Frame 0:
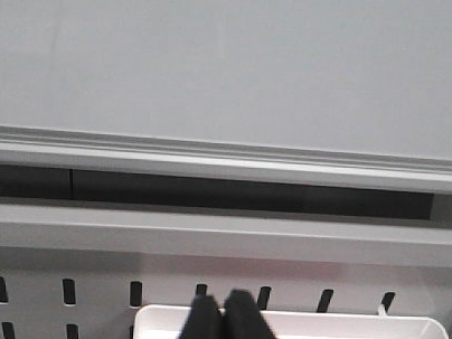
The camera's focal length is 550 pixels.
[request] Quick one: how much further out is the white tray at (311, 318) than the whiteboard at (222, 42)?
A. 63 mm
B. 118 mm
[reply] B.
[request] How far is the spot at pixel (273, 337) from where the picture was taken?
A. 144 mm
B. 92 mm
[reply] B.
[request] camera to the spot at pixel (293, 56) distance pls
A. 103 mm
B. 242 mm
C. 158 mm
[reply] B.
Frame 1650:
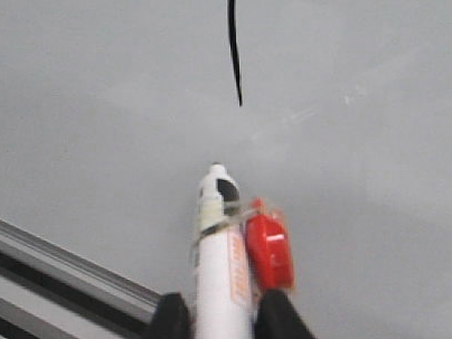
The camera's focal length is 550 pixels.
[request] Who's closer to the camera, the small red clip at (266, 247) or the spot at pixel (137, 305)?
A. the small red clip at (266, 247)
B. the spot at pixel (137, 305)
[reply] A.
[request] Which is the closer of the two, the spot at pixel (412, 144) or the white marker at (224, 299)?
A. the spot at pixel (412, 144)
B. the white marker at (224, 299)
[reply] B.
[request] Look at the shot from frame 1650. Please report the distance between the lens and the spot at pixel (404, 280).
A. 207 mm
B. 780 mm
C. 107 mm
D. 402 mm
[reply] A.
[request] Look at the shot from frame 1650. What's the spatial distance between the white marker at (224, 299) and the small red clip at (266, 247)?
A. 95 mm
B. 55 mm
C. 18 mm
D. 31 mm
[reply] D.
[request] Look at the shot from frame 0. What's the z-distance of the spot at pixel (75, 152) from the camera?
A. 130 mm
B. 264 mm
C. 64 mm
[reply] B.
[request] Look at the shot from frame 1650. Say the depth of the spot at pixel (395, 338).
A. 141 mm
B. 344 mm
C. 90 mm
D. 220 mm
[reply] D.
